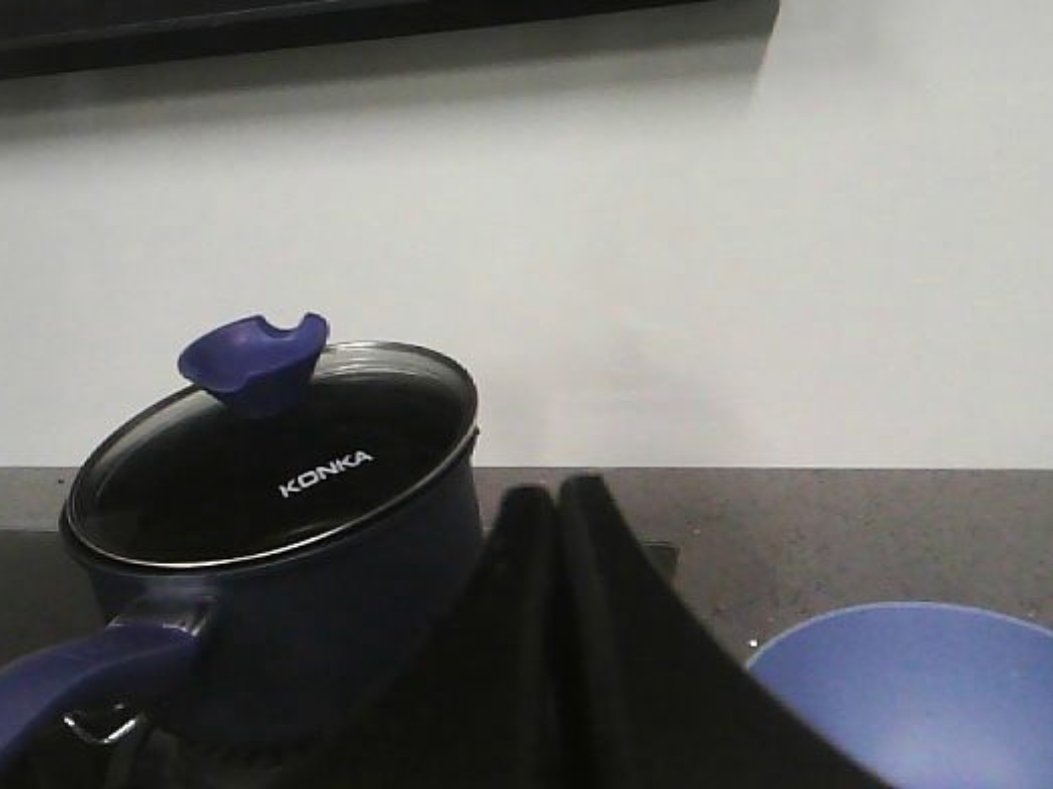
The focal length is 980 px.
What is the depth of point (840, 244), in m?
0.611
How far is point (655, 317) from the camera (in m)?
0.650
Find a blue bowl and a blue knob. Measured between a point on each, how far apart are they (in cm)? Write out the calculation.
Blue bowl: pixel (981, 701), depth ~ 38.7 cm
Blue knob: pixel (256, 359), depth ~ 41.2 cm
Gap across the image ~ 31.9 cm
Depth gap = 41.2 - 38.7 = 2.5 cm
Straight-line distance = sqrt(gap across the image**2 + depth gap**2) = sqrt(31.9**2 + 2.5**2) = 32.0 cm
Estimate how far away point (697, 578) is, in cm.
55.5
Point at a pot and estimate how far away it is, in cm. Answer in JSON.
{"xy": [294, 596], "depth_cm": 35.6}
